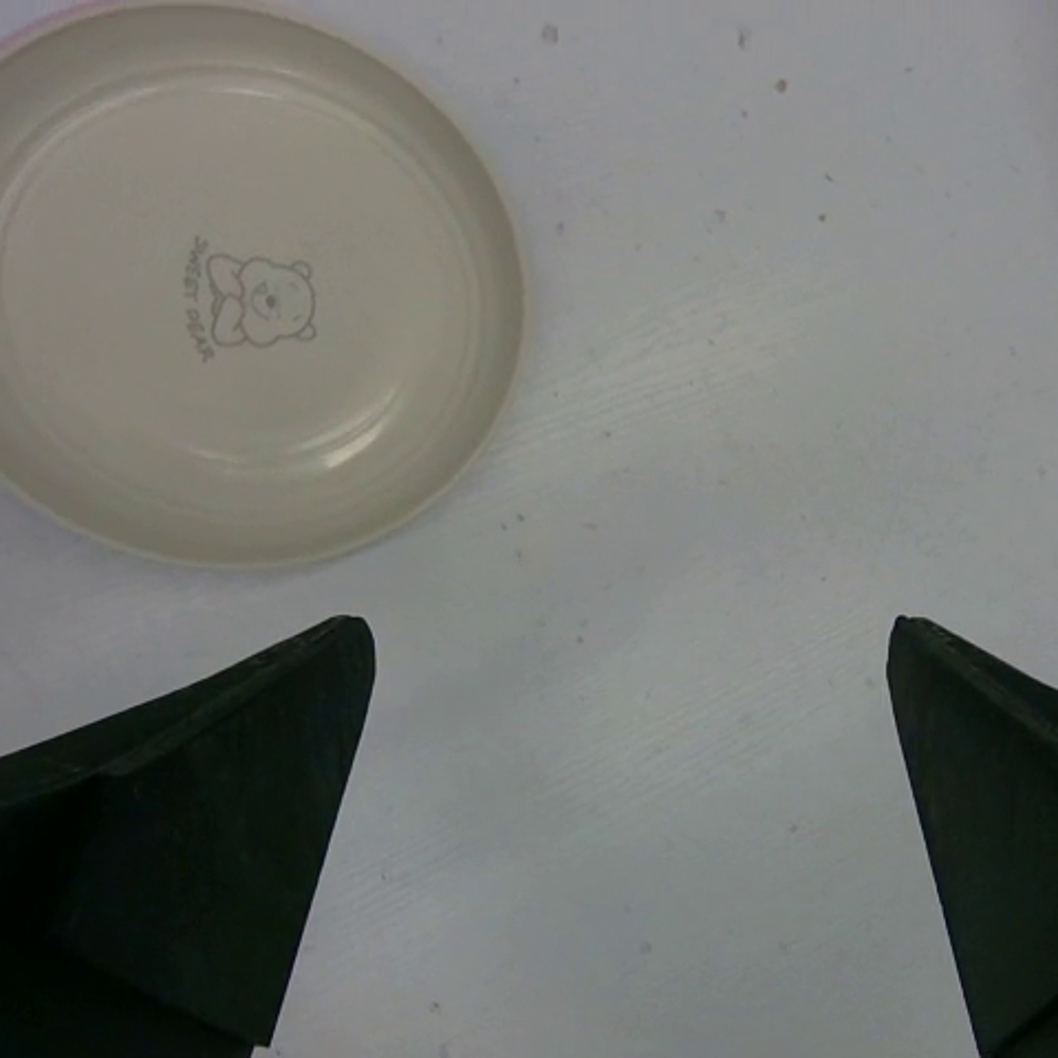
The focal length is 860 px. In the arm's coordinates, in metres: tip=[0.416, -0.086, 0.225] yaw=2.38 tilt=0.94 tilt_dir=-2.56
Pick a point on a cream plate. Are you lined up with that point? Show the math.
Cream plate: pixel (225, 276)
Where the gripper would land if lowered vertically: (493, 593)
Error right in the image ≈ -0.102 m
Error up in the image ≈ 0.123 m
Image right, in the arm's axes = (cos(yaw), sin(yaw)) = (cos(2.38), sin(2.38)) = (-0.724, 0.690)
Image up, in the arm's axes = (-sin(yaw), cos(yaw)) = (-0.690, -0.724)
Move = error right × image right + error up × image up = -0.102 × (-0.724, 0.690) + 0.123 × (-0.690, -0.724) = (-0.011, -0.159) m
New position = tip + move = (0.416, -0.086) + (-0.011, -0.159) = (0.405, -0.245) m
Distance to move = √((-0.011)² + (-0.159)²) = 0.159 m
Lined up (within 0.02 m)? 0.159 ≥ 0.02, so no
